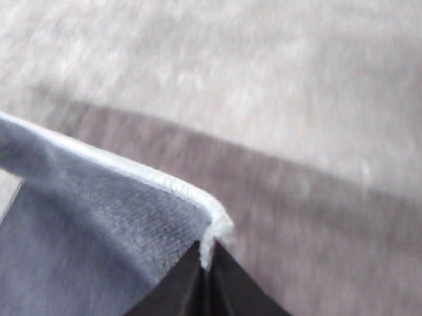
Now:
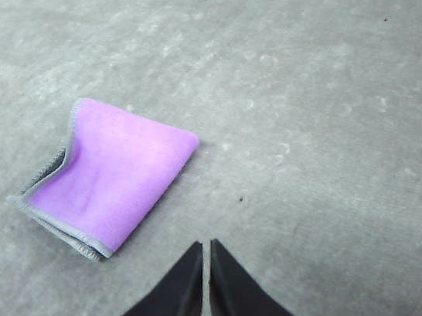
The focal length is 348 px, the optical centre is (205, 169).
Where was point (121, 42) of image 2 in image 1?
[16, 60]
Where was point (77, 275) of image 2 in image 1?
out of view
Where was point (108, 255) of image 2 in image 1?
out of view
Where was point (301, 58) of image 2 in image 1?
[234, 73]
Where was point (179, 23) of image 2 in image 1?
[78, 16]
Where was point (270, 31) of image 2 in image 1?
[192, 17]
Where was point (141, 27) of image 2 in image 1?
[37, 29]
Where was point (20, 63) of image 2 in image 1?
out of view
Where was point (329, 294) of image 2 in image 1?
out of view
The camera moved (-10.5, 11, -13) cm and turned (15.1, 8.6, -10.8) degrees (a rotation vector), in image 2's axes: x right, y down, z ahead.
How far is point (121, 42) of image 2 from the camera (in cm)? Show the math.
Same point in image 1: (16, 60)
Lens distortion: small
Without the rotation = (16, 60) rotated by (-15.1, -8.6, 10.8) degrees = (-26, 110)
Shift in x = -26 - 121 = -147 px
Pixels from centre = -26 - 205 = -231 px
Depth = (focal length * move right - pixels from centre * move ahead) / shift = (348 * (-10.5) - (-231) * (-13)) / (-147) = (-3654 - 3003) / (-147) = -6657 / (-147) = 45.3 cm
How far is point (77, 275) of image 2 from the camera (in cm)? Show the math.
Same point in image 1: out of view, so can't triangulate
Depth by eye: about 26.8 cm
